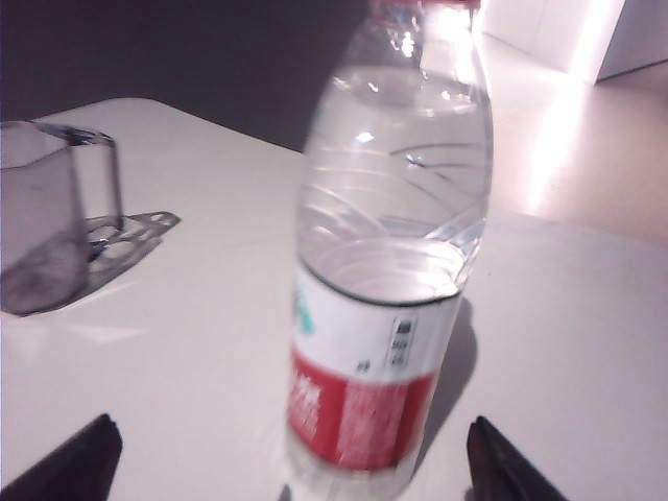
what is distance of pixel (353,183) to the camera
about 14.4 centimeters

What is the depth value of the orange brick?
I can't answer that: there isn't an orange brick in the photo.

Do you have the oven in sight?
no

Along the viewing direction, how far away is the bottle?
about 14.4 centimeters

